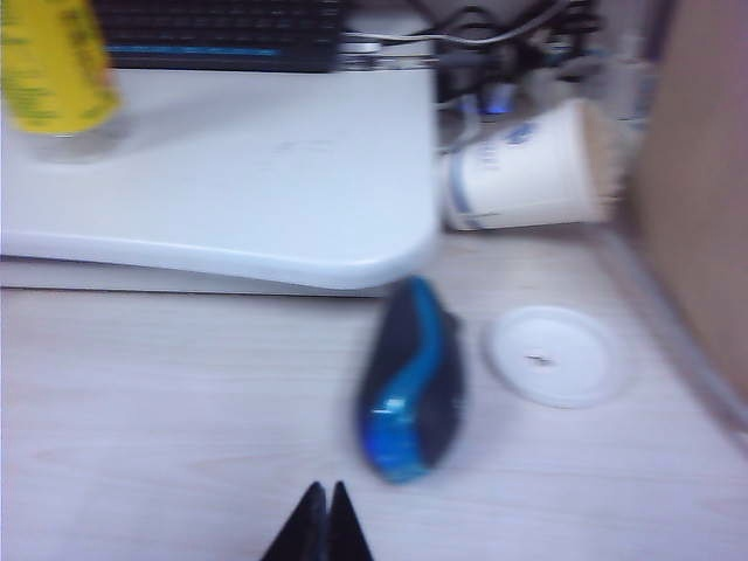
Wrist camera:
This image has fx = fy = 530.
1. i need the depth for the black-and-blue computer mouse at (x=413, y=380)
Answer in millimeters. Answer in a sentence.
The black-and-blue computer mouse at (x=413, y=380) sits 209 millimeters from the camera.
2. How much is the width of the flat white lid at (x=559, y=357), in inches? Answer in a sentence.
The flat white lid at (x=559, y=357) is approximately 2.8 inches in width.
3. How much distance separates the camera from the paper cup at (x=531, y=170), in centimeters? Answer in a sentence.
From the lens, the paper cup at (x=531, y=170) is about 30.8 centimeters away.
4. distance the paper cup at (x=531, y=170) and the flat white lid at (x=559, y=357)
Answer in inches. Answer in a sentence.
The flat white lid at (x=559, y=357) lies at a distance from the paper cup at (x=531, y=170) of about 4.2 inches.
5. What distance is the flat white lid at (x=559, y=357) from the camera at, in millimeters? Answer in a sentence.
The flat white lid at (x=559, y=357) is at a depth of 282 millimeters.
